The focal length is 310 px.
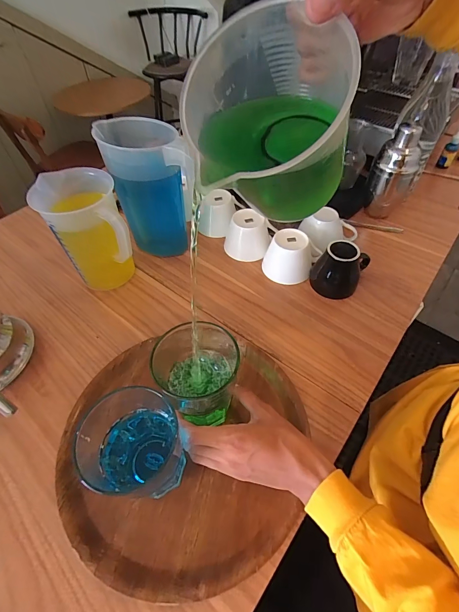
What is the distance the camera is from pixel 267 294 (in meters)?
0.54

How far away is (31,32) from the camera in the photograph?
5.959 ft

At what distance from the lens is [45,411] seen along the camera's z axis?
41.2 cm

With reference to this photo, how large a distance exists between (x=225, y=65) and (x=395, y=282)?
45.3 cm

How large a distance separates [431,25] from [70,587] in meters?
0.59

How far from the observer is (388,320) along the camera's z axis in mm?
497

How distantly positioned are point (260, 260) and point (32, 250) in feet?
1.48

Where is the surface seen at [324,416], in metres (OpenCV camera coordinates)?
(0.124, 0.145, 0.408)

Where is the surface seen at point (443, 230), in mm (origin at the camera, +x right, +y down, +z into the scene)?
(435, -154, 633)

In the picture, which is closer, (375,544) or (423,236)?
(375,544)

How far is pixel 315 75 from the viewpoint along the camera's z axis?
241 millimetres

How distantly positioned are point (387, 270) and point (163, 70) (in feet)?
7.74

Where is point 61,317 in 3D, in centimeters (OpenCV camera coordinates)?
(-27.6, 1.9, 51.2)

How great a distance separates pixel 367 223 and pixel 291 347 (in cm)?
35.6

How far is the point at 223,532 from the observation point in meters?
0.33

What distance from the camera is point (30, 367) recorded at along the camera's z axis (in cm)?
45.8

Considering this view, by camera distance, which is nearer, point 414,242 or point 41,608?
point 41,608

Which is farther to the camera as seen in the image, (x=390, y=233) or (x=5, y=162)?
(x=5, y=162)

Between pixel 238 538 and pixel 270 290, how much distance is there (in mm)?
351

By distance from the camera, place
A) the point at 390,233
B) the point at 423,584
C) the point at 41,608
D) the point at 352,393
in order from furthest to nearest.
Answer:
the point at 390,233
the point at 352,393
the point at 41,608
the point at 423,584

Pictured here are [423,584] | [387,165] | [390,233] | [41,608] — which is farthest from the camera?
[390,233]

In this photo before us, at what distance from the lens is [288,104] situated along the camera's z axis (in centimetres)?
26.7

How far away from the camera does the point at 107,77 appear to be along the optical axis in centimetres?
230.5
